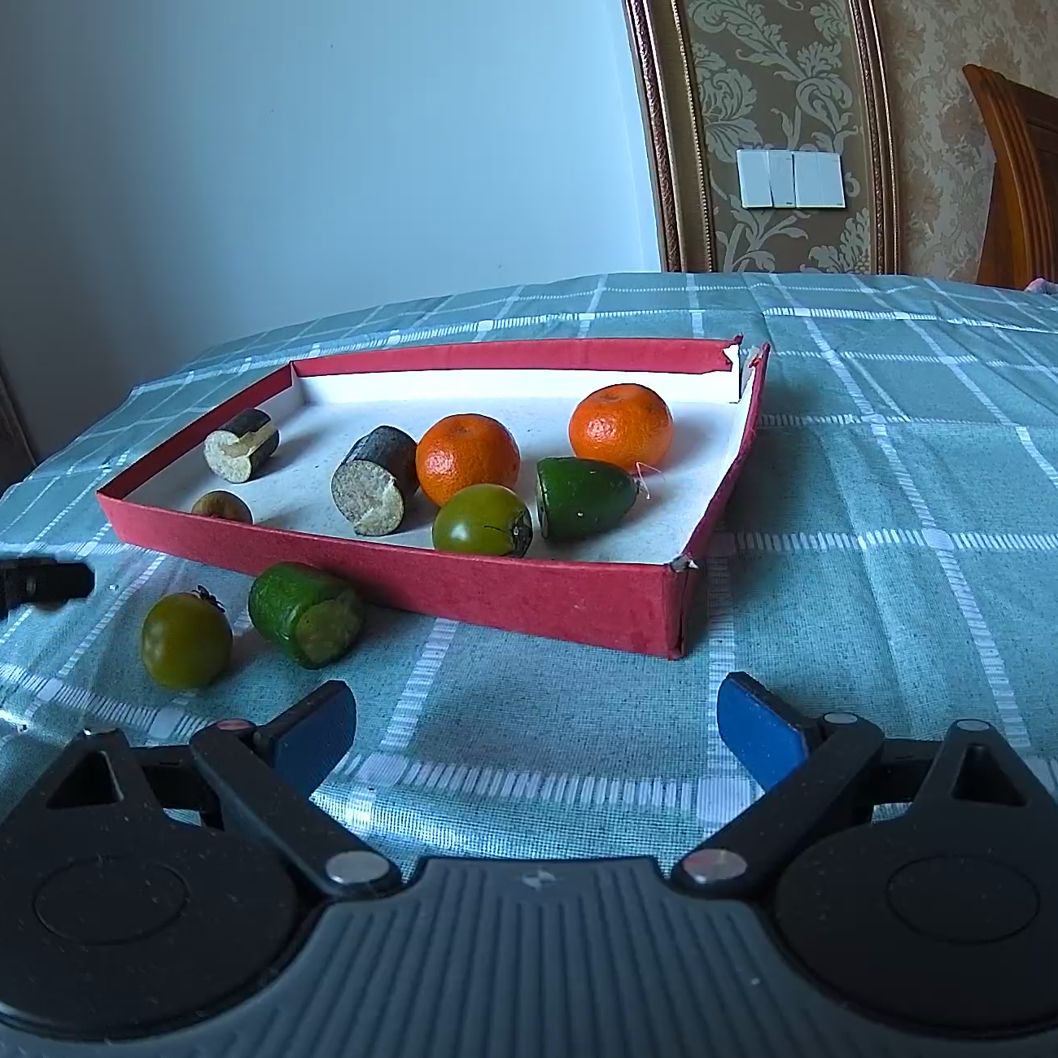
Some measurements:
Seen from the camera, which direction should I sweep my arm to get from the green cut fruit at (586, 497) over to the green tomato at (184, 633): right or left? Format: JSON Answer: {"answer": "left"}
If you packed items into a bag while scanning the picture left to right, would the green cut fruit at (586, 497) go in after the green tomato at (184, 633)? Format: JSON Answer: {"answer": "yes"}
